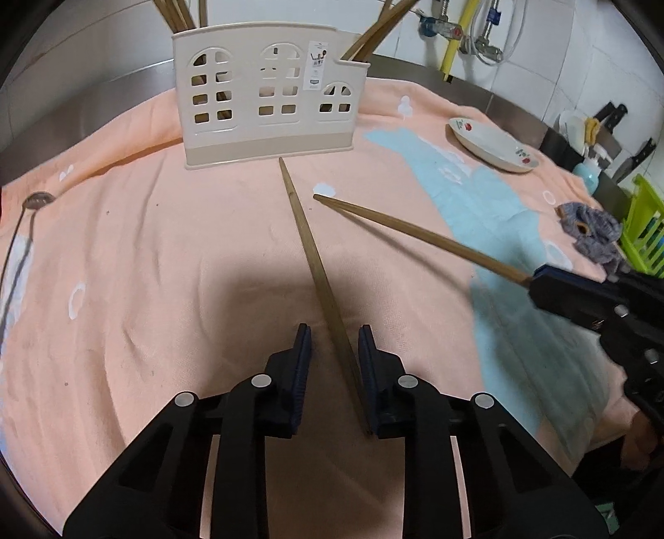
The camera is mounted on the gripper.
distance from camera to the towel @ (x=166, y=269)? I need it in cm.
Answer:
Around 13.7 cm.
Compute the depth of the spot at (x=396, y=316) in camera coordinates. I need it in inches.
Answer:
Around 5.5 in.
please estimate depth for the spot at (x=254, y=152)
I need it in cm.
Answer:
Estimated at 22.9 cm.
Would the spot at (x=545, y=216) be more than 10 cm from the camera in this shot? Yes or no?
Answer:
Yes.
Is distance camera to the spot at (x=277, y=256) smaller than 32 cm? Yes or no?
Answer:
Yes.
